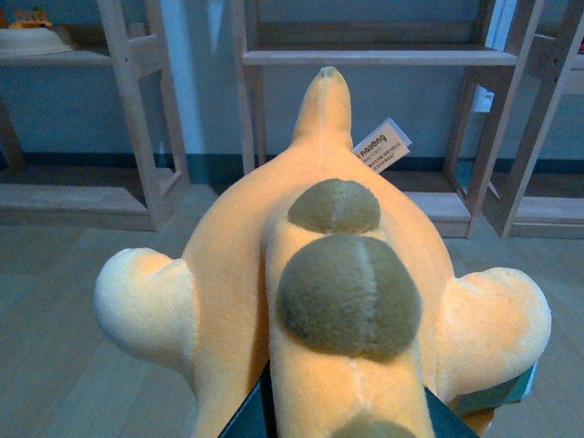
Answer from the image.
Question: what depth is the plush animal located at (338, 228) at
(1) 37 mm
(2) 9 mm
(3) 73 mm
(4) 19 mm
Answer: (3)

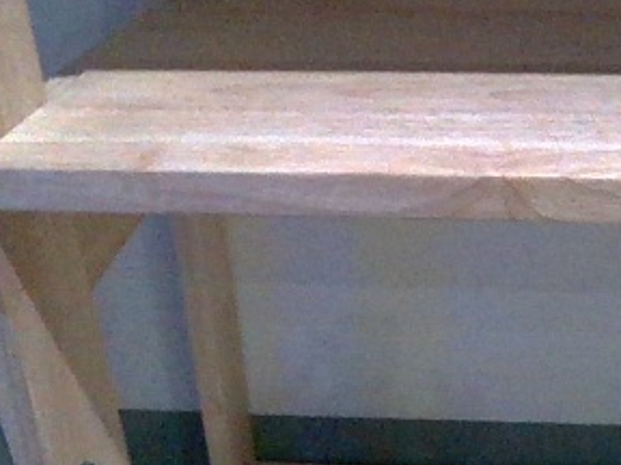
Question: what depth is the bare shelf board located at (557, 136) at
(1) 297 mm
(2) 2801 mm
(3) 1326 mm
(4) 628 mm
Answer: (1)

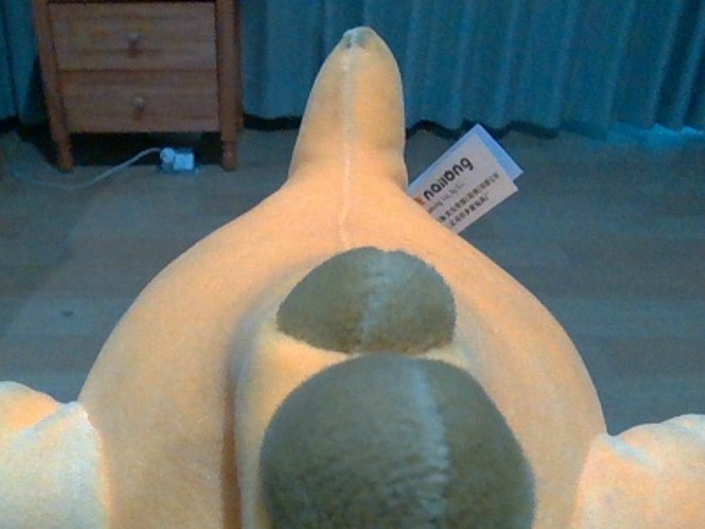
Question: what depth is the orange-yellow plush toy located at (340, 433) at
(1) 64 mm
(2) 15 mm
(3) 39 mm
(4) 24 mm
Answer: (1)

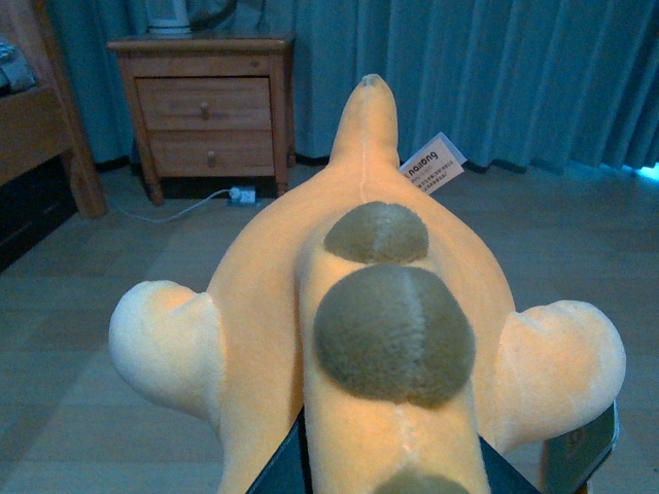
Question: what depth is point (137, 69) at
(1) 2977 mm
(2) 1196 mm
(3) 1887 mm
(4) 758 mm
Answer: (2)

